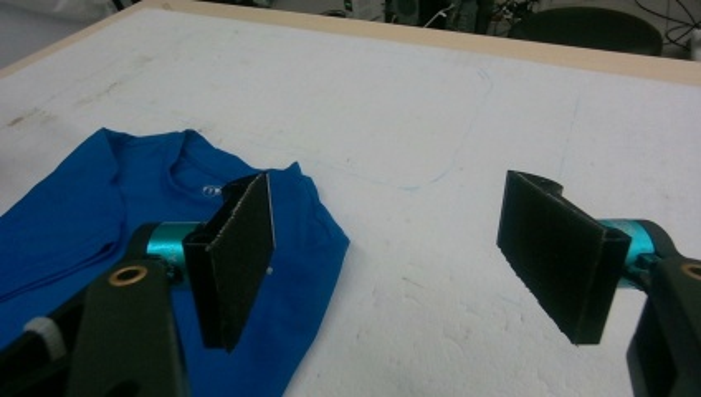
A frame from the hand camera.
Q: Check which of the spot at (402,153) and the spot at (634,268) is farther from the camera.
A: The spot at (402,153)
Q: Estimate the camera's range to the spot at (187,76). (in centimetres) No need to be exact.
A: 42 cm
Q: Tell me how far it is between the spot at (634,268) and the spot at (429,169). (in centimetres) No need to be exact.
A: 20 cm
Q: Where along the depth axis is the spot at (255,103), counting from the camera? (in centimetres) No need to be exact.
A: 36 cm
